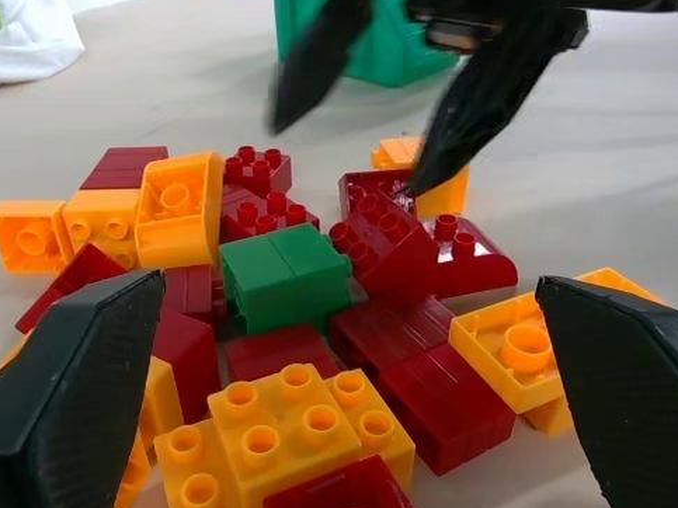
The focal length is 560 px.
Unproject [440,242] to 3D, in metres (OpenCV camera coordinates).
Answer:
(0.040, -0.005, 0.225)

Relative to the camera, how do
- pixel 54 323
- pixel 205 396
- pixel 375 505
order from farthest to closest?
pixel 205 396, pixel 375 505, pixel 54 323

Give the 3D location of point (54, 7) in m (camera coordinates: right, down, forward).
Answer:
(-0.304, -0.264, 0.573)

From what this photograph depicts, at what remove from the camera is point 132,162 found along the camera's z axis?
25.9 cm

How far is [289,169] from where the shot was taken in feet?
0.947

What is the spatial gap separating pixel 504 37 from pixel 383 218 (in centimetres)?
7.6

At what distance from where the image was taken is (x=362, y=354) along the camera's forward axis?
0.175 metres

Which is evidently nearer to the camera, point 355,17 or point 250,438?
point 250,438

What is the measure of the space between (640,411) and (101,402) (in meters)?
0.072

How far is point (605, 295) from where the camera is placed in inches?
3.40

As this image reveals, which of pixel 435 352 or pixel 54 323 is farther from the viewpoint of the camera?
pixel 435 352

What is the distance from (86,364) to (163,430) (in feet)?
0.304

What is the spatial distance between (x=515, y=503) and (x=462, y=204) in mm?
152

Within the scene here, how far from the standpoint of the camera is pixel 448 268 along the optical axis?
0.703ft

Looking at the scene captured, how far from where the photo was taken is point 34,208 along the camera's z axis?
218mm

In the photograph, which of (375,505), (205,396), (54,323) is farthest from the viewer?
(205,396)

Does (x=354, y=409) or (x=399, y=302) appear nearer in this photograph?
(x=354, y=409)

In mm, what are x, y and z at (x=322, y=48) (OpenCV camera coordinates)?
(-7, -83, 224)

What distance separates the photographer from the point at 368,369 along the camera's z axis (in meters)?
0.173

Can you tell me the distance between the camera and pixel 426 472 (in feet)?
0.513

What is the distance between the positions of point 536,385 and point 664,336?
0.082 meters

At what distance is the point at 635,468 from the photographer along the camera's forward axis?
75mm

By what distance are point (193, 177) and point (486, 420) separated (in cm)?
14.8
